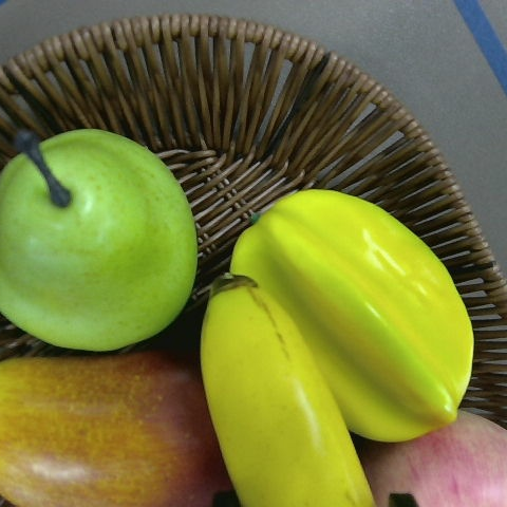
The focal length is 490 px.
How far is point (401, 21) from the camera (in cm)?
21.8
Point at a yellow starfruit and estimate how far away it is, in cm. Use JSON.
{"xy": [374, 303], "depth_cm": 15.1}
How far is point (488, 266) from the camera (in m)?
0.19
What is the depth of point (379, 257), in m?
0.16
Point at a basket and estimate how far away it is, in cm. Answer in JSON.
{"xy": [257, 115], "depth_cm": 19.7}
